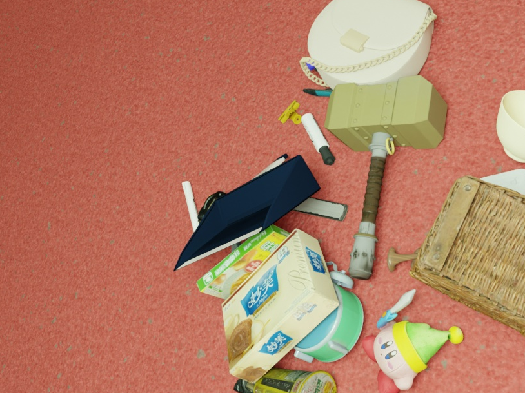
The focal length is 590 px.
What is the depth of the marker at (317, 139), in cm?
112.0
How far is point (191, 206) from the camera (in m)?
1.23
